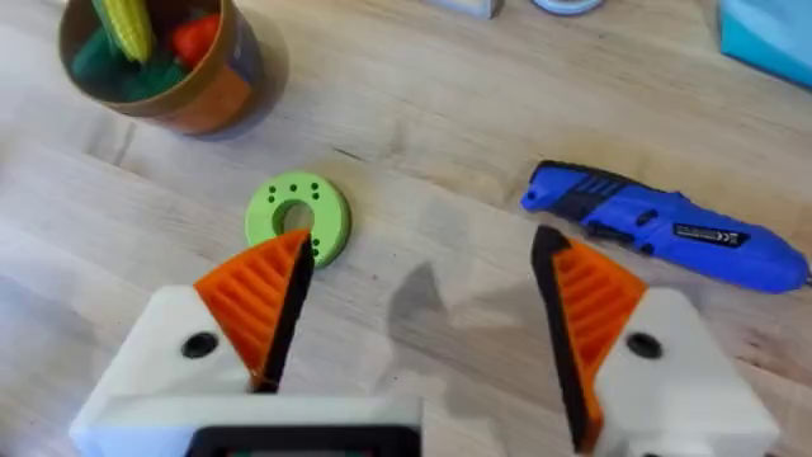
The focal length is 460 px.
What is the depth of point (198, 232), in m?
0.427
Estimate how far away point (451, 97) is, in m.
0.419
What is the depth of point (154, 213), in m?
0.436
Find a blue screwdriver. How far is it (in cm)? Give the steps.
Location: (660, 229)
Edges: (659, 258), (681, 194)
Apparent size = √((681 - 659)² + (258 - 194)²) = 68 px
True size ≈ 5.1 cm
Distance from the camera = focal length × true size / apparent size = 460 × 5.1 / 68 = 34.5 cm
